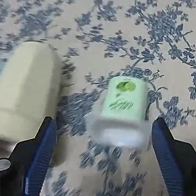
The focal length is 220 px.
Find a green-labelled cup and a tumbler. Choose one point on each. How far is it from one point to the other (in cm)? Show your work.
Green-labelled cup: pixel (123, 111), depth ≈ 20.4 cm
Tumbler: pixel (20, 101), depth ≈ 19.4 cm
Offset in the image plane ≈ 9.7 cm
Depth offset = 20.4 − 19.4 = 1.0 cm
Total distance = √(offset in the image plane² + depth offset²) = √(9.7² + 1.0²) = 9.8 cm
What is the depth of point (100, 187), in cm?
20.8
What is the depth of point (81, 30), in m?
0.36
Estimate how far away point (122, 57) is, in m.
0.31
